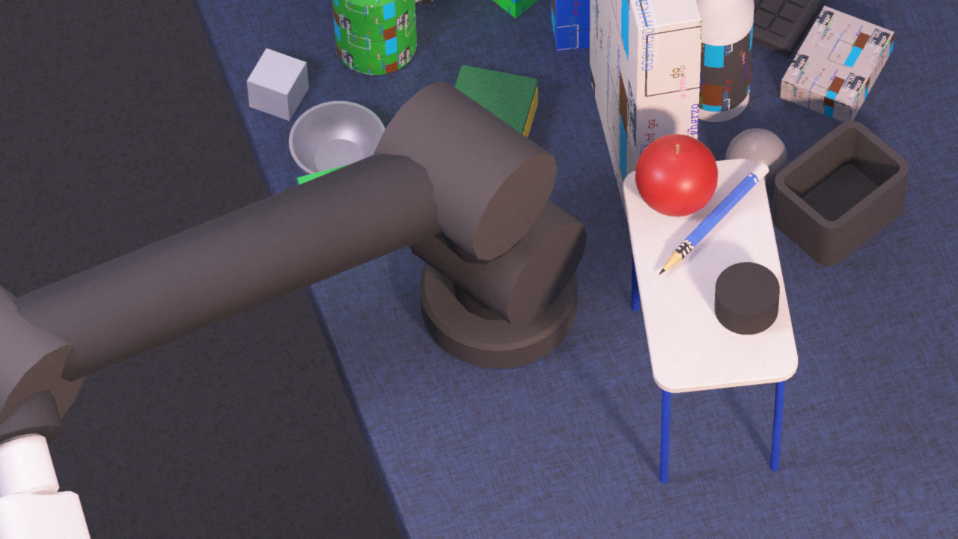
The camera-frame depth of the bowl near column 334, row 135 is 3.77 m.
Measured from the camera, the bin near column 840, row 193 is 3.73 m away.
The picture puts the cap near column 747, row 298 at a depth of 3.43 m.
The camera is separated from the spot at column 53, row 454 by 4.42 m.
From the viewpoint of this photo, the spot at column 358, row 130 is 3.77 m away.
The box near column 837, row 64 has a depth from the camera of 3.78 m.
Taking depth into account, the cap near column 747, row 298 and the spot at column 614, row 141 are 0.33 m apart.
